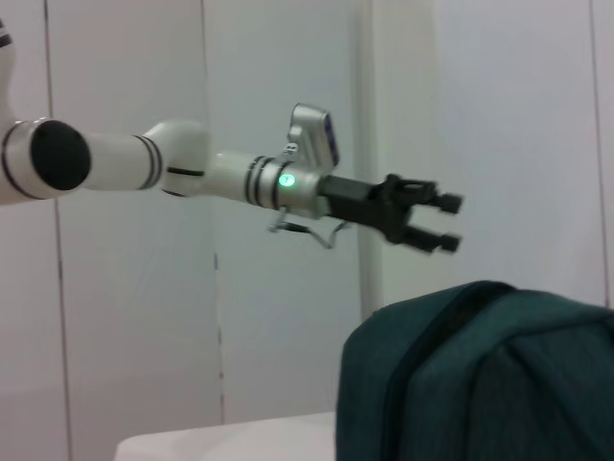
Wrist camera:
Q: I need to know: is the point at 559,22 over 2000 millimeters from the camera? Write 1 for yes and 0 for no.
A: 0
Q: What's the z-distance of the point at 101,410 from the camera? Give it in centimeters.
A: 150.5 centimeters or so.
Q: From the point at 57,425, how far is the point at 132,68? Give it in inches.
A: The distance is about 36.5 inches.
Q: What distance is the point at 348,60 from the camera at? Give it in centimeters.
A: Close to 140.7 centimeters.
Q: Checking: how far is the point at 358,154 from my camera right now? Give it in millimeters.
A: Estimated at 1427 millimeters.
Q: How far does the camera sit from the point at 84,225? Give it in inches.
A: The camera is 57.8 inches from the point at 84,225.
